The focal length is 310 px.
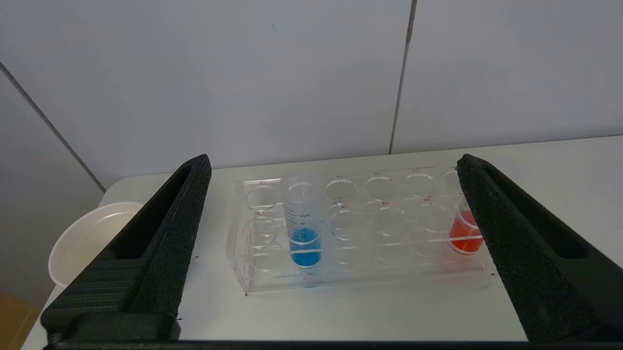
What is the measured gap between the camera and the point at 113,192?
1.351 ft

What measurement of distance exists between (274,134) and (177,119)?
116 mm

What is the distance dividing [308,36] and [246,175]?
0.643 ft

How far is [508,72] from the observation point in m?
0.360

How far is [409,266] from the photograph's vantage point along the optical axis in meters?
0.315

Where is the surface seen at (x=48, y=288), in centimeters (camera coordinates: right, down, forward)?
(-57.6, 25.7, 68.8)

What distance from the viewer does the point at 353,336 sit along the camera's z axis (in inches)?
10.81

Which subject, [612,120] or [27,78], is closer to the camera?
[27,78]

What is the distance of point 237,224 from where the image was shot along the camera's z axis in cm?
32.7

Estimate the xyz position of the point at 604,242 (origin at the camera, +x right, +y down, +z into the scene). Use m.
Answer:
(0.309, 0.073, 0.325)

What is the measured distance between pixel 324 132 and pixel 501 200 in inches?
12.43

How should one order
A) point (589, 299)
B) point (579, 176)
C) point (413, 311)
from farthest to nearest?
point (579, 176), point (413, 311), point (589, 299)

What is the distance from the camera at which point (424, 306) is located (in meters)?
0.290

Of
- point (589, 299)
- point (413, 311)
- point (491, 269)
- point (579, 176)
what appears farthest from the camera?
point (579, 176)

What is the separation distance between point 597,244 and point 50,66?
1.934ft

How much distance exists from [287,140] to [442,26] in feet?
0.702

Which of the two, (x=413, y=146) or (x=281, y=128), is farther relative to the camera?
(x=413, y=146)

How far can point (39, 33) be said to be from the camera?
0.291 meters

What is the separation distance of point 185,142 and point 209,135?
3.3 centimetres

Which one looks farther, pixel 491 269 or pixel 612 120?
pixel 612 120

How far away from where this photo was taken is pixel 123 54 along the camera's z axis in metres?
0.309

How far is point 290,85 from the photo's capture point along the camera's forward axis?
0.348 metres

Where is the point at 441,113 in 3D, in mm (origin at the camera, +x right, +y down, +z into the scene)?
(167, -75, 393)
